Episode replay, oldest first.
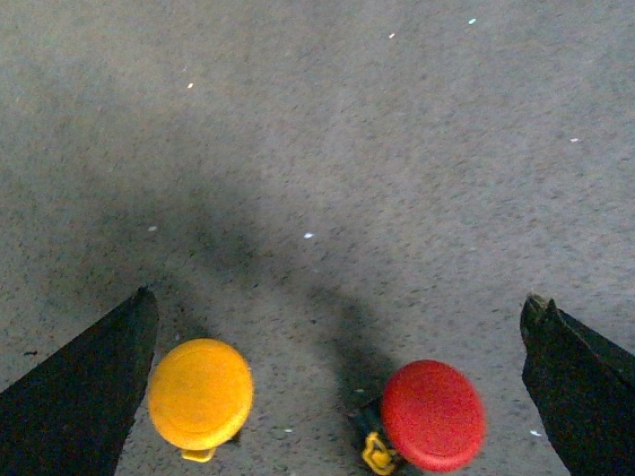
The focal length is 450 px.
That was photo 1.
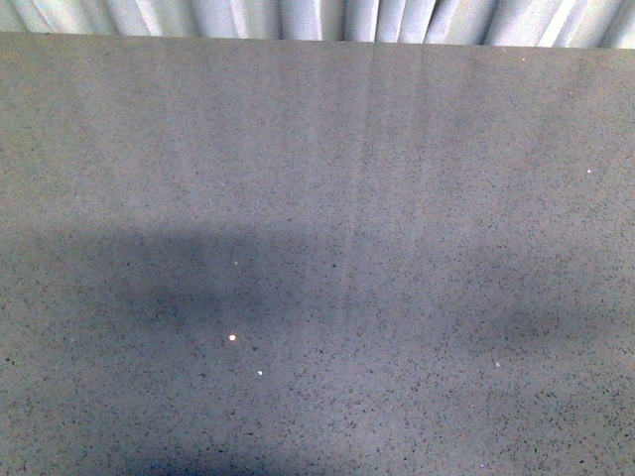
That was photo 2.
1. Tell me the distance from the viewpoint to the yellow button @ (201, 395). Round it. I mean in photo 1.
Roughly 6 inches.
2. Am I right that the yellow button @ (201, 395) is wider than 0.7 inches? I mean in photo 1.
Yes.
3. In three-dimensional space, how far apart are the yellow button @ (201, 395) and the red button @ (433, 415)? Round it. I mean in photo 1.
Somewhere around 3 inches.
